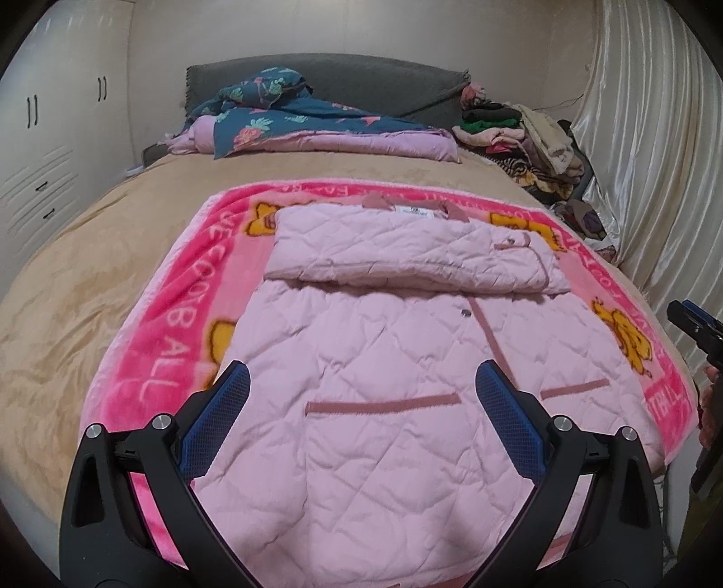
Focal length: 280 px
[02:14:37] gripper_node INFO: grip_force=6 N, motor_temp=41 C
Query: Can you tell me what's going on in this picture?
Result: A gripper's two fingers reach over a partly folded pale pink quilted item on a bear-patterned blanket, on a bed with bedding and a pile of clothes at the far end.
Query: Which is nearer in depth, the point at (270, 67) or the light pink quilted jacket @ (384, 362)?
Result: the light pink quilted jacket @ (384, 362)
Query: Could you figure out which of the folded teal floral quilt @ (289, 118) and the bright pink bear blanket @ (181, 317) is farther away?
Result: the folded teal floral quilt
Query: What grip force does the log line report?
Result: 6 N
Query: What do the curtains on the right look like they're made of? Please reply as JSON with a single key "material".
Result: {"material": "shiny fabric"}
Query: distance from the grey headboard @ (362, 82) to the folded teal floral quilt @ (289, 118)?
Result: 87 cm
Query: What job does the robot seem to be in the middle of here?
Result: Folding laundry on a bed
